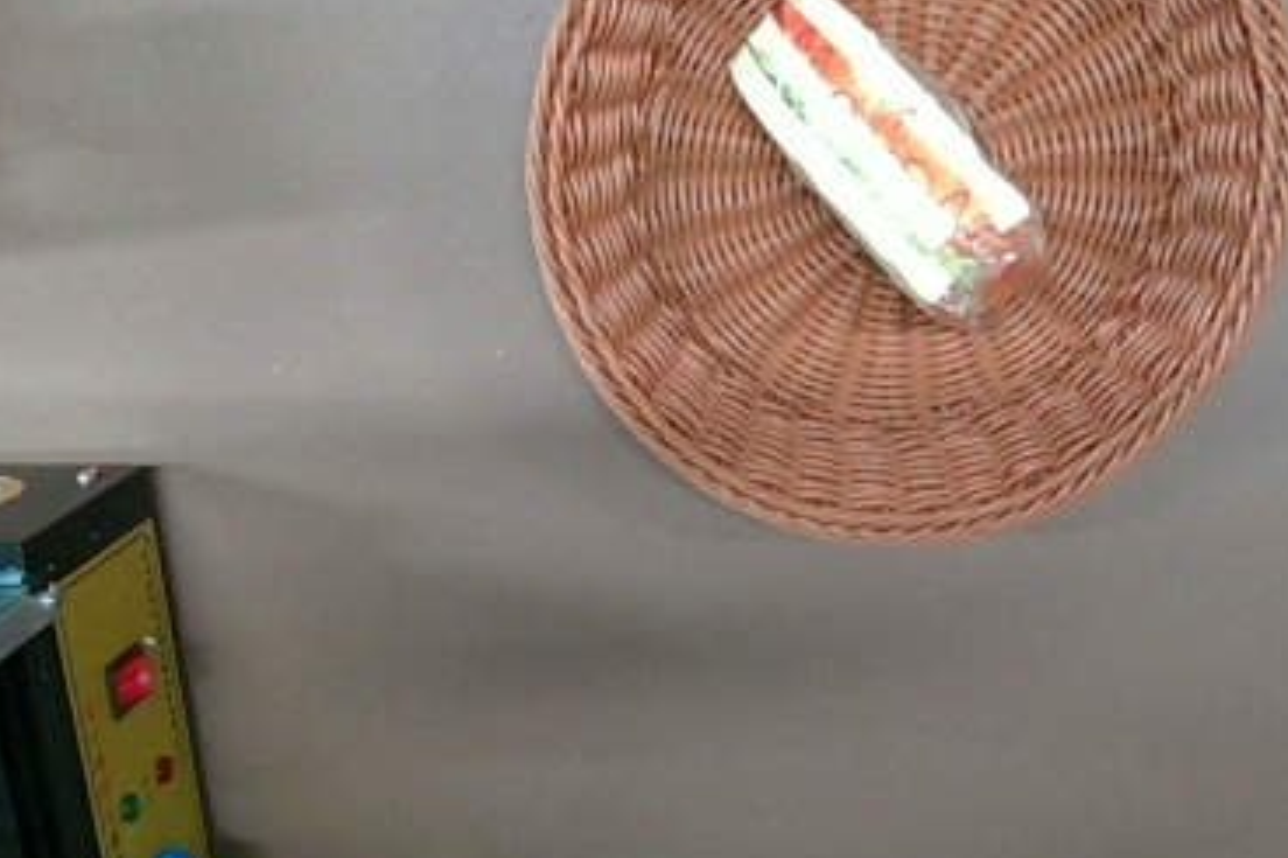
Query: Compare the depth of the sandwich at (876, 145) and the basket at (729, 404). Which is farther?
(A) the sandwich (B) the basket
Result: B
Query: Does the width of the sandwich at (876, 145) exceed 9 cm?
(A) Yes (B) No
Result: B
Query: distance the sandwich at (876, 145) and the basket at (729, 404)
(A) 23.4 cm (B) 14.1 cm
Result: B
